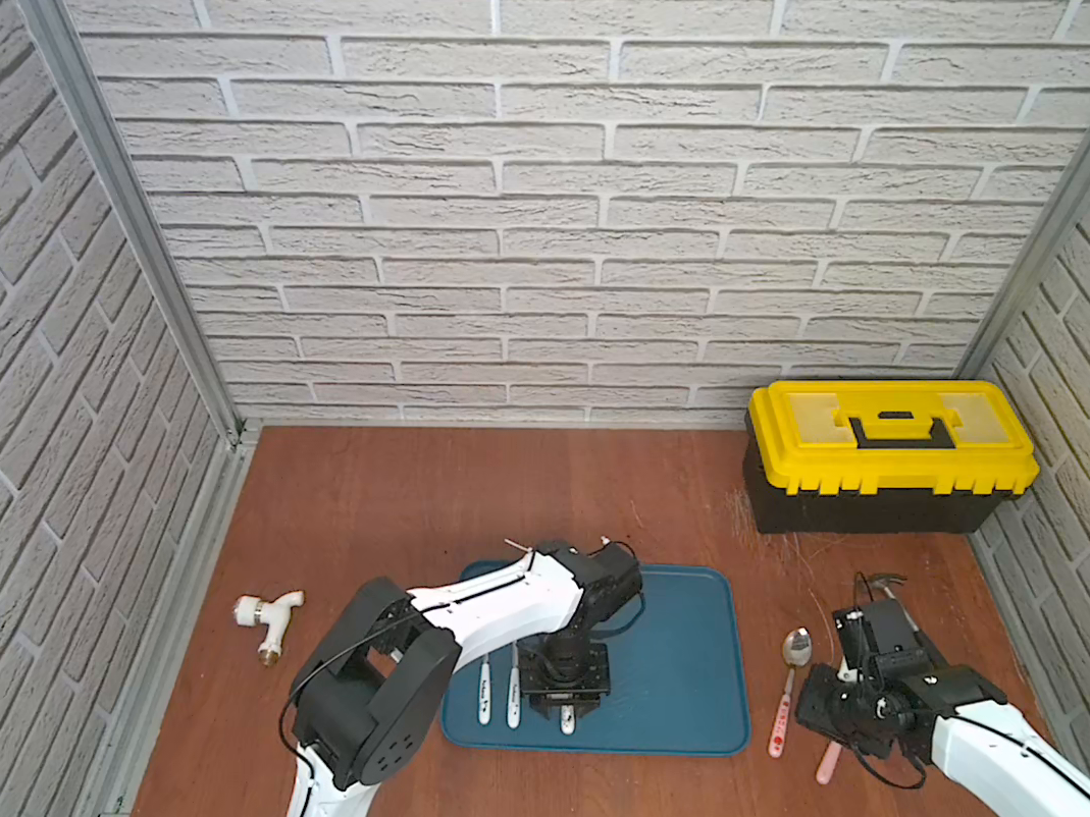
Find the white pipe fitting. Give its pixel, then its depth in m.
(249, 609), 0.973 m
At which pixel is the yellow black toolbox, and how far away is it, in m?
(826, 455), 0.972 m
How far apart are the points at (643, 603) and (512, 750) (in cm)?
24.7
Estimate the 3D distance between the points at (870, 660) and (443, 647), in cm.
40.2
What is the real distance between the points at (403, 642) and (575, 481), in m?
0.640
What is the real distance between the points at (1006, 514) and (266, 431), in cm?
116.5
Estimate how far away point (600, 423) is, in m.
1.260
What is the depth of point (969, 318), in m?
1.100
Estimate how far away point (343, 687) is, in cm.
54.1
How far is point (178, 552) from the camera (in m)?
1.123
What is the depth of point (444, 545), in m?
1.080
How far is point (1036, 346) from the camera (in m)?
1.022
